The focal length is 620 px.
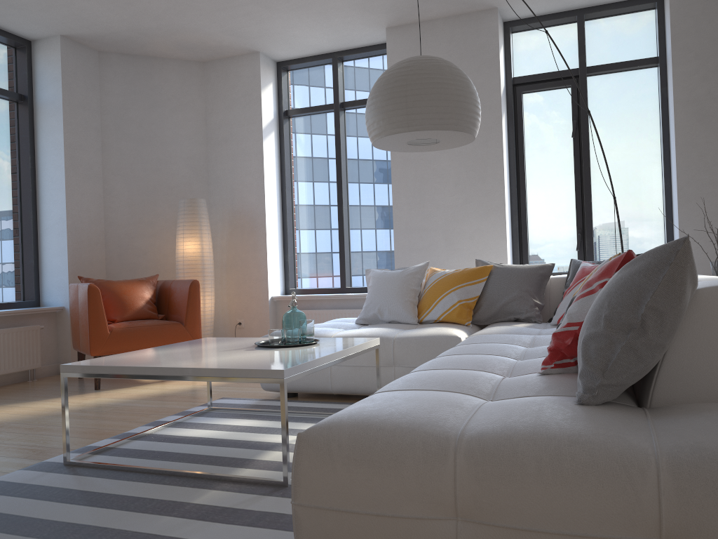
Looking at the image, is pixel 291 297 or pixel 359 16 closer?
pixel 359 16

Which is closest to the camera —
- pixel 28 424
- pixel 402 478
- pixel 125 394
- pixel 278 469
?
pixel 402 478

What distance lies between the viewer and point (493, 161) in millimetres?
5288

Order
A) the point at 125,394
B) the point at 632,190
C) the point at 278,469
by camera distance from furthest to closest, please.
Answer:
the point at 632,190 > the point at 125,394 > the point at 278,469

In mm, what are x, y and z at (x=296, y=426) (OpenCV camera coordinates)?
(-325, 812, 3221)

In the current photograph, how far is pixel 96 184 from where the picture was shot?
583 cm

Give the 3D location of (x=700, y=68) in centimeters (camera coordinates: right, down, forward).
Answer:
(259, -153, 473)

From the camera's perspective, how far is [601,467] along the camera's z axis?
1.28m

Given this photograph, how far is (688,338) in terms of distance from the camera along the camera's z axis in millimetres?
1671

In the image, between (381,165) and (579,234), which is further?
(381,165)

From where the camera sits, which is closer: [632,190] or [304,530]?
[304,530]

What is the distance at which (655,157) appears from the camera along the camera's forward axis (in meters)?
5.26

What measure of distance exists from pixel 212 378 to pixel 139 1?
373cm

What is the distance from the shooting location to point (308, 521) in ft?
4.94

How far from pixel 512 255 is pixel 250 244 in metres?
2.51

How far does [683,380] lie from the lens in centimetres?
167

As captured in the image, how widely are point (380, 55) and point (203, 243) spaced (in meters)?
2.52

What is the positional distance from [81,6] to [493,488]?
508cm

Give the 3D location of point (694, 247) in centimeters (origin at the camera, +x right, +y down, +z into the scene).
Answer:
(256, -17, 475)

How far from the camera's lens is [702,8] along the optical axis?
4723 millimetres

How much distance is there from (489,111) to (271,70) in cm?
233

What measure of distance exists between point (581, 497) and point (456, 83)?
2.19 m

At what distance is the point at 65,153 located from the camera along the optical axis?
5504mm
